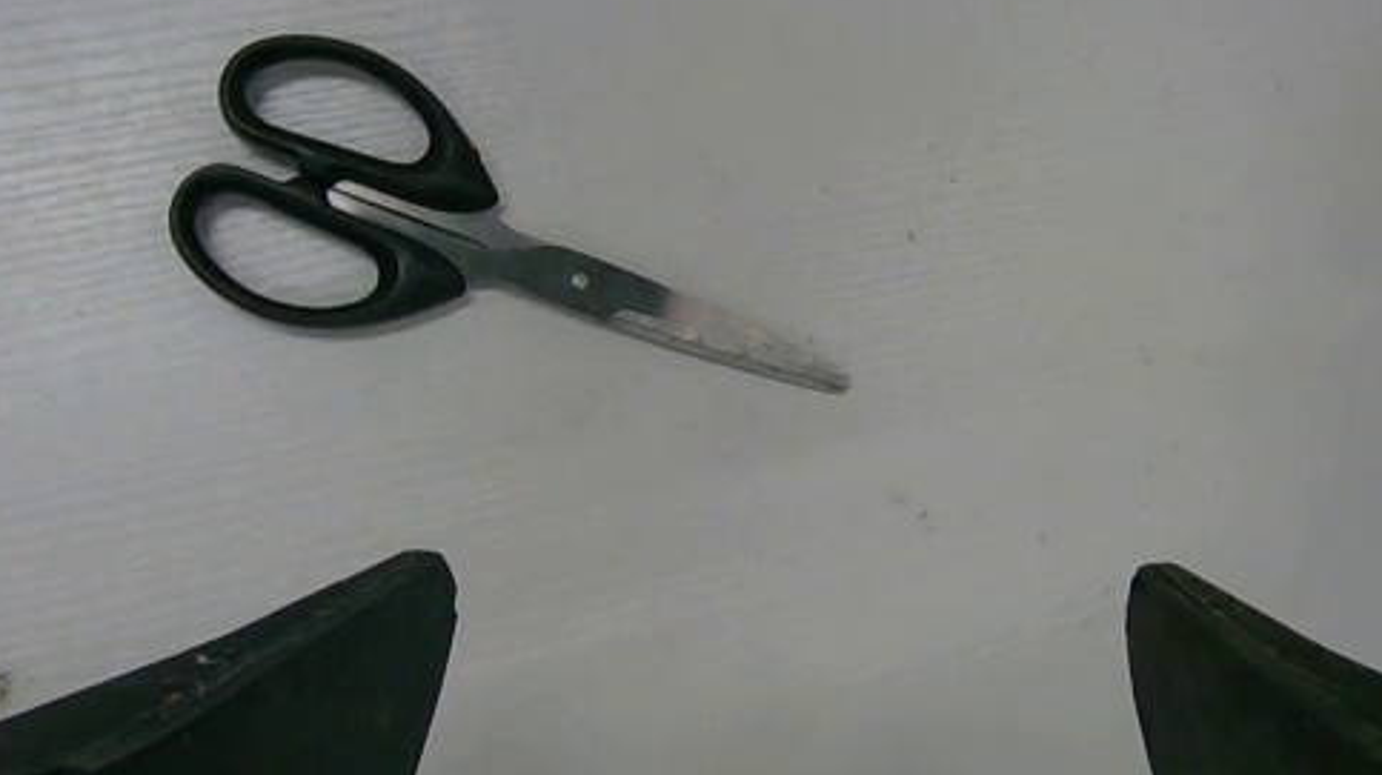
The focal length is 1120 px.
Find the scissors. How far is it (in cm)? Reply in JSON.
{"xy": [419, 218], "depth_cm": 25.4}
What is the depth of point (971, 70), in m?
0.300
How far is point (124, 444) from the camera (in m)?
0.239
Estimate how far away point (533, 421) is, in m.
0.264
